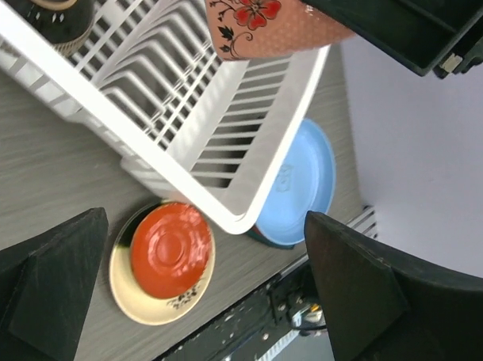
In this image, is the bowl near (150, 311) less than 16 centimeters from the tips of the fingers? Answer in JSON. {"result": false}
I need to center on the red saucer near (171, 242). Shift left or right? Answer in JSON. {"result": "left"}
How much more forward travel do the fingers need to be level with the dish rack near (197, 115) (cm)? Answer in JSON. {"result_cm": 27.3}
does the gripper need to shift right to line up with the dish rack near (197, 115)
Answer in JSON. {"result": false}
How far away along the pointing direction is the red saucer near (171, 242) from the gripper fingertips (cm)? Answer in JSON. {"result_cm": 12.4}
